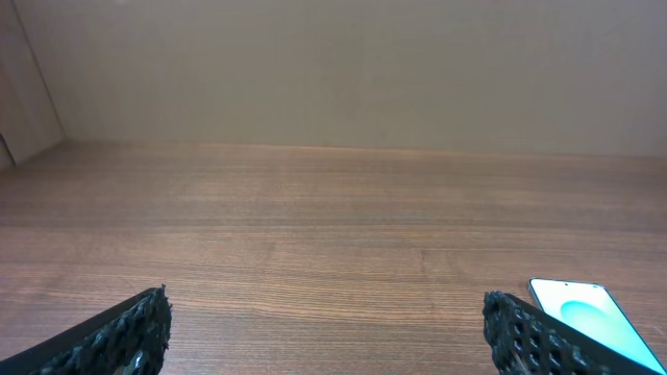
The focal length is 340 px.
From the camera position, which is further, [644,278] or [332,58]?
[332,58]

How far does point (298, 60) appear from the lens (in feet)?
1.830

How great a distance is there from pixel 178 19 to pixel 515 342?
621 millimetres

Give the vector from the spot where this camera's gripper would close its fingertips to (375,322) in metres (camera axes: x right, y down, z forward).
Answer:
(0.037, 0.084, 0.200)

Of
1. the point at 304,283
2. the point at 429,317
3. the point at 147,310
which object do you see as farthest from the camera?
the point at 304,283

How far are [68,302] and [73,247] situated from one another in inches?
3.59

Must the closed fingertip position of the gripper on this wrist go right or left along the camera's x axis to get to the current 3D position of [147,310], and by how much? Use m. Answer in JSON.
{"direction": "left", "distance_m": 0.046}

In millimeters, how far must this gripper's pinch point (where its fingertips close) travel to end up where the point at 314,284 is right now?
247

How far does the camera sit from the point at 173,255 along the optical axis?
1.200 ft

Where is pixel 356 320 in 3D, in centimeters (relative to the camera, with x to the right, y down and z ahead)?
(2.0, 11.6, 29.7)

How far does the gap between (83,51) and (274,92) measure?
330mm

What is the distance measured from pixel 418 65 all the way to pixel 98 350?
0.570 meters

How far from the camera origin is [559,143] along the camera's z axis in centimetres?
61.0

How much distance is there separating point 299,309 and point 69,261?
0.843 feet

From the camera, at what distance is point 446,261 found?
363 millimetres

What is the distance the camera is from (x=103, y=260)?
1.174ft

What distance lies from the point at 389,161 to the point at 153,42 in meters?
0.440

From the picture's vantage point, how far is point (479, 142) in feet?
2.019

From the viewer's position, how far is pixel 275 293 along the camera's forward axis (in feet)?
1.057

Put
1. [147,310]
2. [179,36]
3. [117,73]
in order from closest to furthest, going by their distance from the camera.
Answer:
1. [147,310]
2. [179,36]
3. [117,73]

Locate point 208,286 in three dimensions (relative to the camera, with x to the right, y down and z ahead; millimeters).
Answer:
(-122, 96, 328)

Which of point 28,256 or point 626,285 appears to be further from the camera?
point 28,256

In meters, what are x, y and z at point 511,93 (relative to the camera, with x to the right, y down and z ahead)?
(0.300, -0.161, 0.568)

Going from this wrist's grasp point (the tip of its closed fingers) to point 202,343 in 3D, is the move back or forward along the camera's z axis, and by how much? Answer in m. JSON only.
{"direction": "forward", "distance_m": 0.179}

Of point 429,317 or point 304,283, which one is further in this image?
point 304,283

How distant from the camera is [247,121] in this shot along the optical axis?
2.024ft

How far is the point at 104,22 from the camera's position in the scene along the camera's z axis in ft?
1.786
